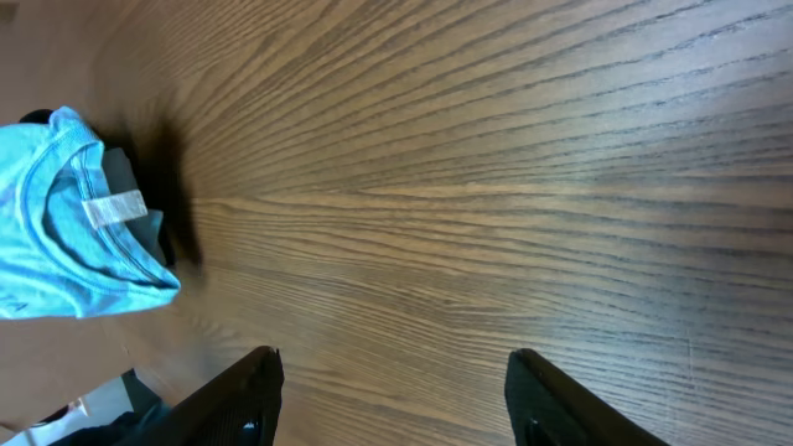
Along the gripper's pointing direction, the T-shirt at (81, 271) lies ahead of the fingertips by 9.9 in.
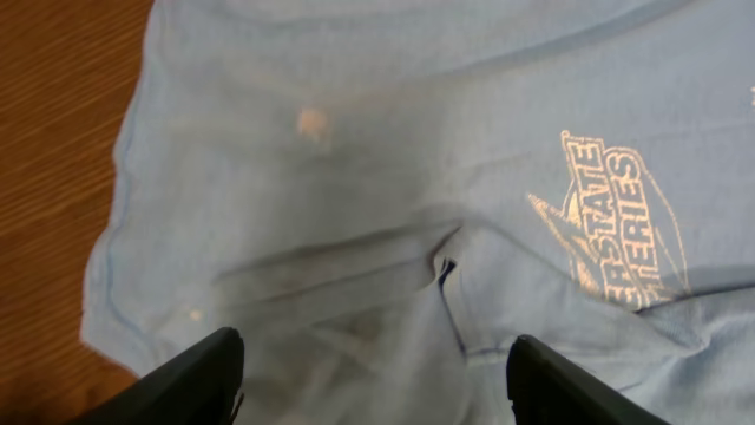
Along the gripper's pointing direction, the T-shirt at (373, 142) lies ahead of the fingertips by 4.4 in.
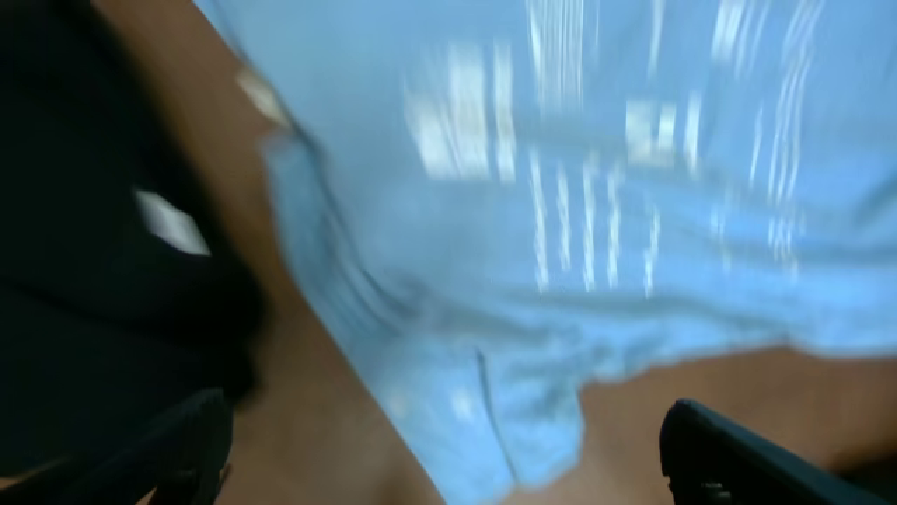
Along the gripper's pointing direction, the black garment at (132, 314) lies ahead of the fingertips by 5.3 in.
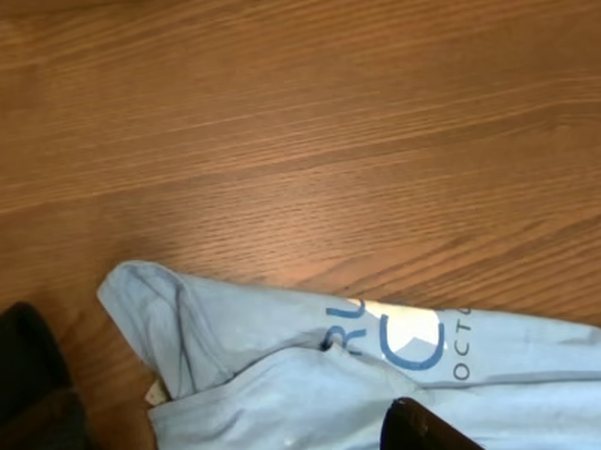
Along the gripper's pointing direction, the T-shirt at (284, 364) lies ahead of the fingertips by 9.1 in.
